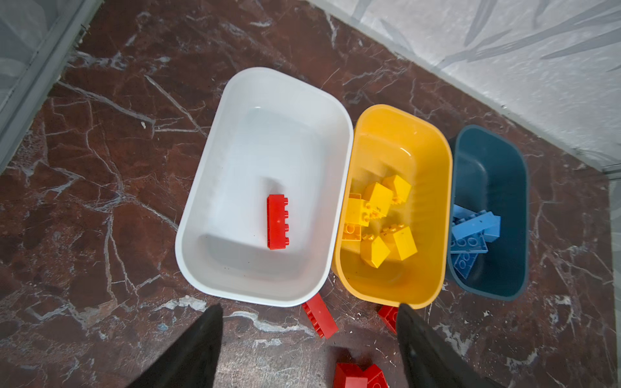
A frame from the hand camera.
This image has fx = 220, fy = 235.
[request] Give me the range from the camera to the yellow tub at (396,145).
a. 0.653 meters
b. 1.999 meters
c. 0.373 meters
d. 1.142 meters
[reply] c
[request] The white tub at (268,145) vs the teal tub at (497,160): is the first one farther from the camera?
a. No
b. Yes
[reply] a
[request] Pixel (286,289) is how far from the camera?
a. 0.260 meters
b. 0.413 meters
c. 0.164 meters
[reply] a
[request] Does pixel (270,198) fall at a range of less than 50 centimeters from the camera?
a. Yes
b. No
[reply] a
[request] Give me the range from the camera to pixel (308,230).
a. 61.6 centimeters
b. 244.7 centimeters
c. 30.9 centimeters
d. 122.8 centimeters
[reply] c
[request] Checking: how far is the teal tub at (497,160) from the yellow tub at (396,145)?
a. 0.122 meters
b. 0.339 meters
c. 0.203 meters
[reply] c
